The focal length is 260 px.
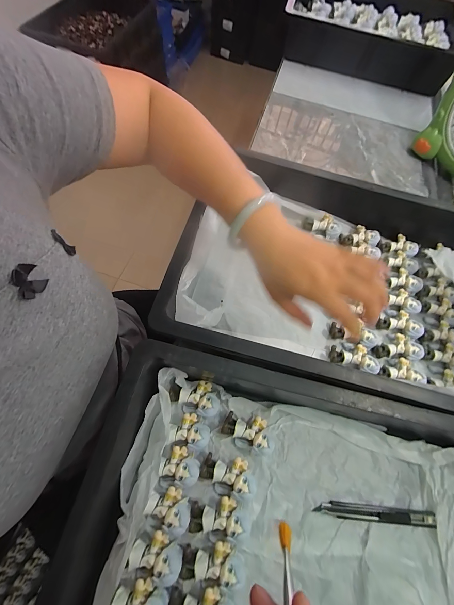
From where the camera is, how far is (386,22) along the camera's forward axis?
684mm

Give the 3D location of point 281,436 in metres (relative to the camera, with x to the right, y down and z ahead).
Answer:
(0.067, 0.166, 0.316)

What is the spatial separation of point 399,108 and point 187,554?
0.946 m

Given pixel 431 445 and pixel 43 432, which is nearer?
pixel 43 432

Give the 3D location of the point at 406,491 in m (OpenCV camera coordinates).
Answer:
(0.213, 0.224, 0.303)

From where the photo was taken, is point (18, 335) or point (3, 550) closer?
point (18, 335)

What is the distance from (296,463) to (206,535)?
12.4 centimetres

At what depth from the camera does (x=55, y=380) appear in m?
0.203

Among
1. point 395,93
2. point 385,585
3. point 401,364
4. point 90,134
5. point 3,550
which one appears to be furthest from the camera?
point 3,550

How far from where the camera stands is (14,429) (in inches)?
7.24

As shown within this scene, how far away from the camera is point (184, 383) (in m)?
0.315

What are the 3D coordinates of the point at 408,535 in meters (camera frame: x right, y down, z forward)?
(0.203, 0.260, 0.285)

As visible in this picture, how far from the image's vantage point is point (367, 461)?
30.8cm

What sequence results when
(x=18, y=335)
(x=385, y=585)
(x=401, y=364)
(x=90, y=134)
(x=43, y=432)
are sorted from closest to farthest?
1. (x=18, y=335)
2. (x=43, y=432)
3. (x=90, y=134)
4. (x=385, y=585)
5. (x=401, y=364)

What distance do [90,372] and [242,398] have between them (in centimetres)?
18.5

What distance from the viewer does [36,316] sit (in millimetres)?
188

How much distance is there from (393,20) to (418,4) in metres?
0.096

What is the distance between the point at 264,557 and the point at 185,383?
0.642ft

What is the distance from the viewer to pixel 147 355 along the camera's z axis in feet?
0.846

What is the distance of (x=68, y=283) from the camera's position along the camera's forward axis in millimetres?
208

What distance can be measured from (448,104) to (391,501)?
681mm

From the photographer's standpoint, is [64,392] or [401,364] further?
[401,364]

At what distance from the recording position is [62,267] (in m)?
0.207
